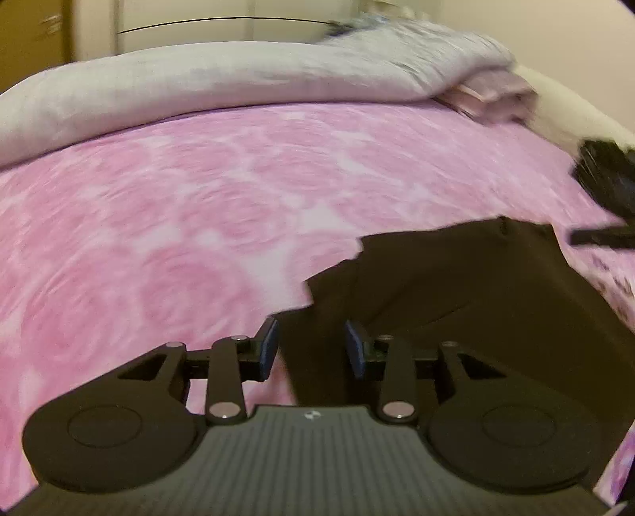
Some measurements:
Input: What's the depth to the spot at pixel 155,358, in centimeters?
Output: Its depth is about 8.2 cm.
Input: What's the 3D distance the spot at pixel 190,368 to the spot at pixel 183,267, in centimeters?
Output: ~16.6 cm
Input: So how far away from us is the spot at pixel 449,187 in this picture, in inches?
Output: The spot at pixel 449,187 sits about 16.1 in away.
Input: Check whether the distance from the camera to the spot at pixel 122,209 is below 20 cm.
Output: nope
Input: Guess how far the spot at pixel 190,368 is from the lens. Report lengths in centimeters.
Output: Looks like 8.8 cm.
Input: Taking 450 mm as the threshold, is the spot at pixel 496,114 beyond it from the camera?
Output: yep
